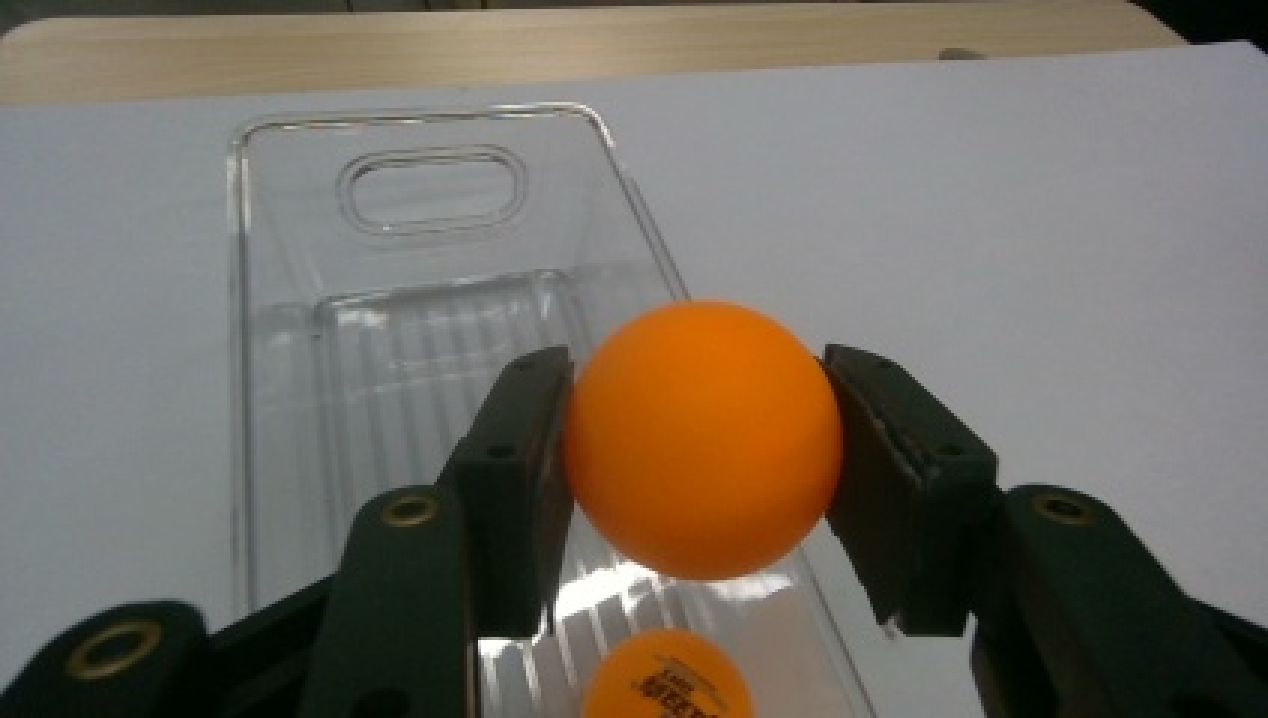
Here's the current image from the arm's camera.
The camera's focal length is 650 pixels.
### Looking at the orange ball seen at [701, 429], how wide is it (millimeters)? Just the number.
35

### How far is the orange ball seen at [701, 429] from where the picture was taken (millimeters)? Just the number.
77

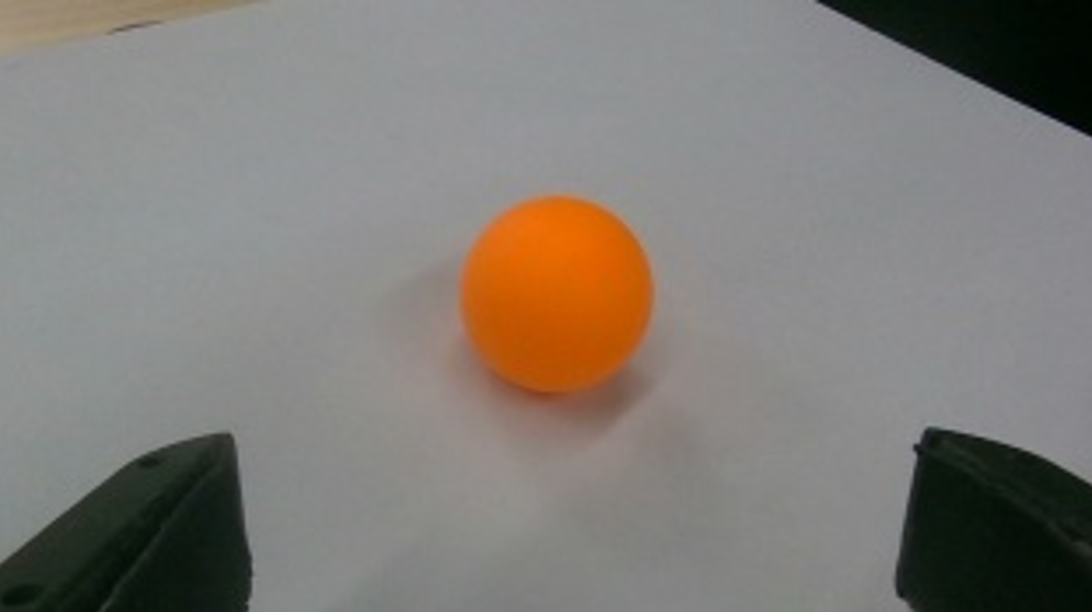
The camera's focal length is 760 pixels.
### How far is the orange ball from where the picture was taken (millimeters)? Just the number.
142

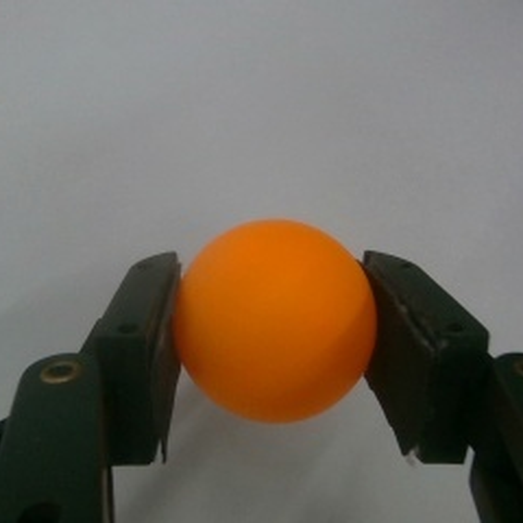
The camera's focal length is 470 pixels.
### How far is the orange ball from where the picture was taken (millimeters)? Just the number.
76

